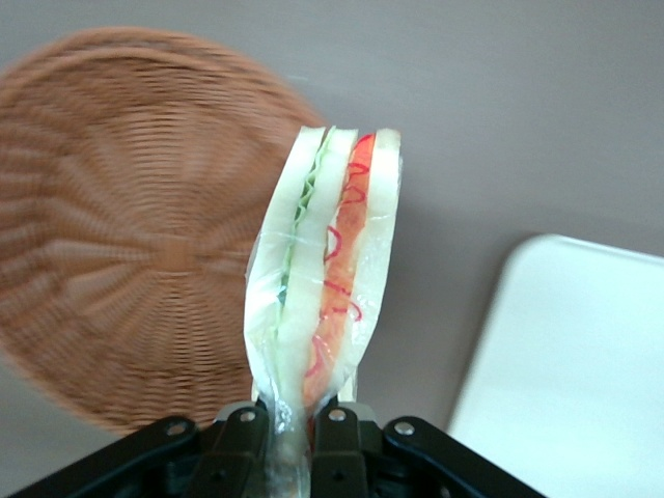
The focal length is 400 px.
| the surface at (38, 424) range from camera | 374 millimeters |
| straight-line distance the surface at (382, 367) to the surface at (267, 437) | 242 millimeters |
| closer one (the surface at (101, 415), the surface at (267, 437)) | the surface at (267, 437) |
